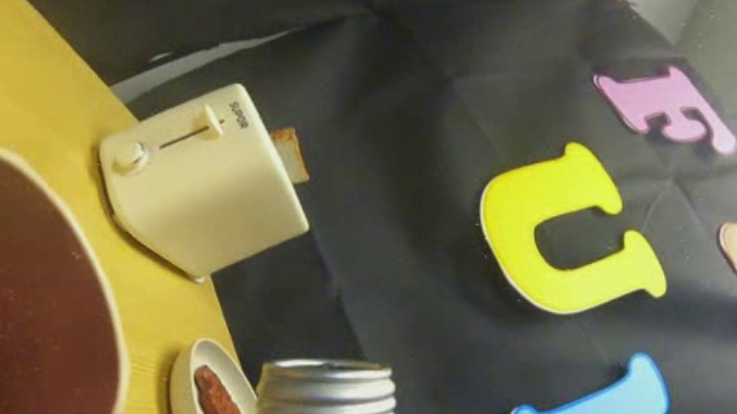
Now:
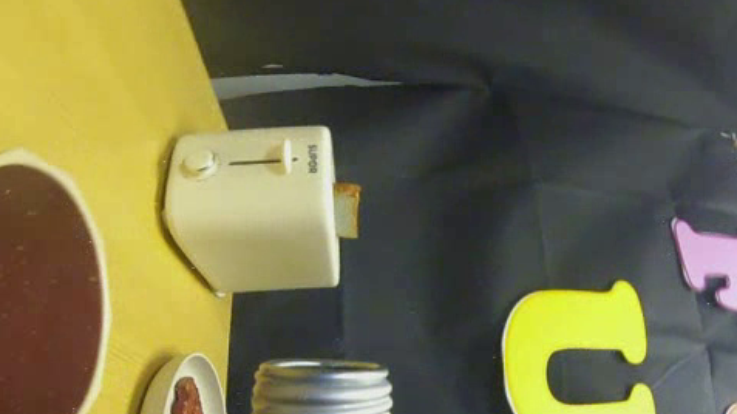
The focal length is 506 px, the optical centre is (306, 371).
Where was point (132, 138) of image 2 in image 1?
[55, 156]
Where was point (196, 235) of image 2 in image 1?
[156, 227]
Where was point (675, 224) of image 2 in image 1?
[598, 80]
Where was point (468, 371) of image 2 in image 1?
[463, 269]
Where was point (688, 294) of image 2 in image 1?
[636, 138]
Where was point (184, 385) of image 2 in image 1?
[202, 374]
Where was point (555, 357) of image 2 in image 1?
[539, 230]
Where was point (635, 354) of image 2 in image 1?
[612, 205]
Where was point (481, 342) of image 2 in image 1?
[463, 239]
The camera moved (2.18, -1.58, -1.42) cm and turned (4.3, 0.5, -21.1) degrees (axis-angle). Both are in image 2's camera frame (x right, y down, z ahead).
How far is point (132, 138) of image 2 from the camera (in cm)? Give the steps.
Match in image 1: (55, 156)
Lens distortion: too large to triangulate
Depth by eye ≈ 36.3 cm
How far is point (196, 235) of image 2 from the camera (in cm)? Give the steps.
Match in image 1: (156, 227)
Lens distortion: too large to triangulate
Depth by eye ≈ 42.7 cm
